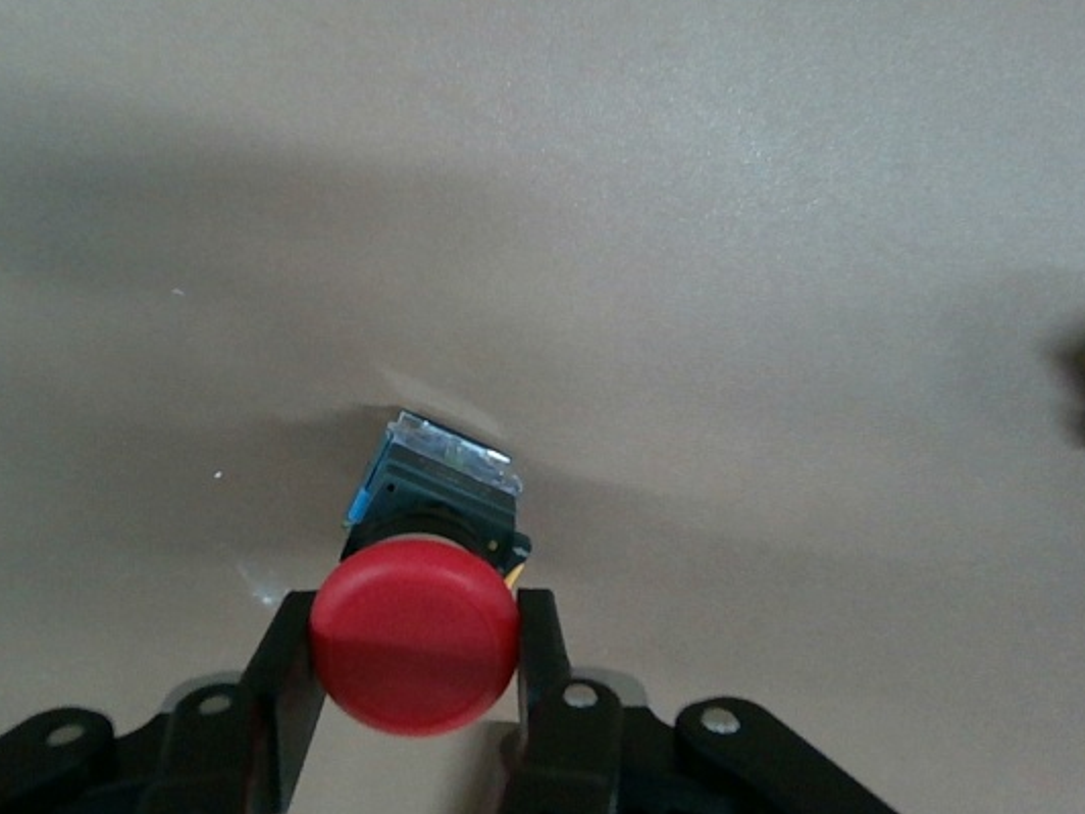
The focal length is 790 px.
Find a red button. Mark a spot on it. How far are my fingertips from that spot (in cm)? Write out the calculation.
Where the fingertips would meet: at (419, 636), depth ≈ 16.4 cm
Red button: at (415, 619), depth ≈ 15.0 cm
Forward = object depth - fingertip depth = 15.0 - 16.4 = -1.4 cm
Right of the fingertips ≈ 0.0 cm
Down from the fingertips ≈ -0.9 cm
Distance = √(forward² + right² + down²) = √((-1.4)² + 0.0² + (-0.9)²) = 1.7 cm
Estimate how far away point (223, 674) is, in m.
0.220
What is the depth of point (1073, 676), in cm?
24.2
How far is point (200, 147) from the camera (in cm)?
19.5
